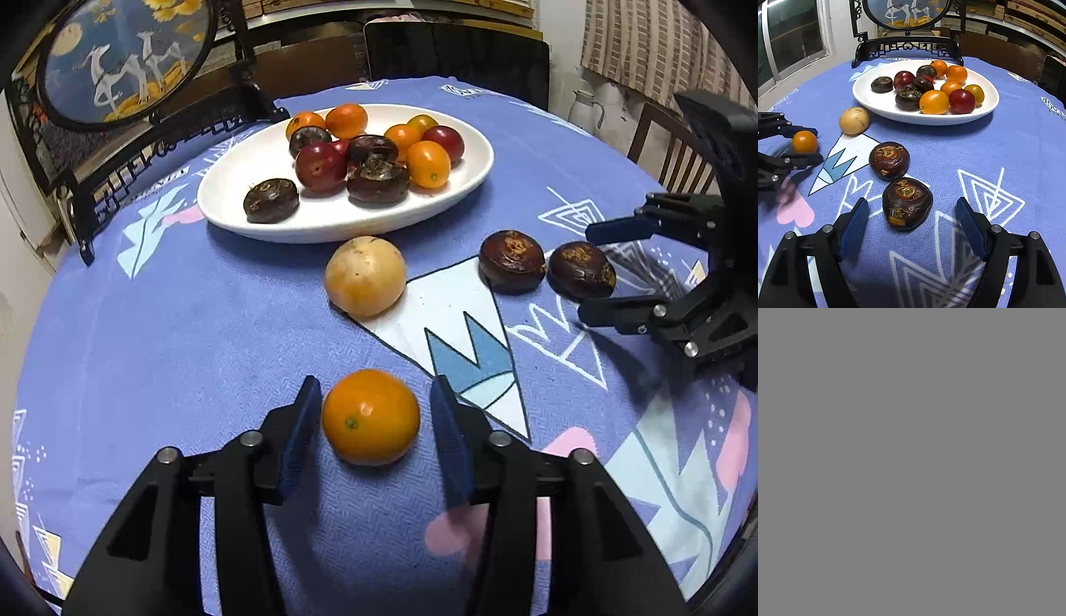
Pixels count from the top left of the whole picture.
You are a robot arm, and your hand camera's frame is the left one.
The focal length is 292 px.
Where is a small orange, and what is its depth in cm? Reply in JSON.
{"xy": [371, 422], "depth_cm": 8.9}
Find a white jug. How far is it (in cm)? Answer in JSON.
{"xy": [585, 106], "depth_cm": 79.0}
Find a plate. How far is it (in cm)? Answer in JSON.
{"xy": [331, 227], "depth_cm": 14.3}
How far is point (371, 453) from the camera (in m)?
0.089
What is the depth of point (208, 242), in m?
0.202
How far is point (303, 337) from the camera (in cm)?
14.7
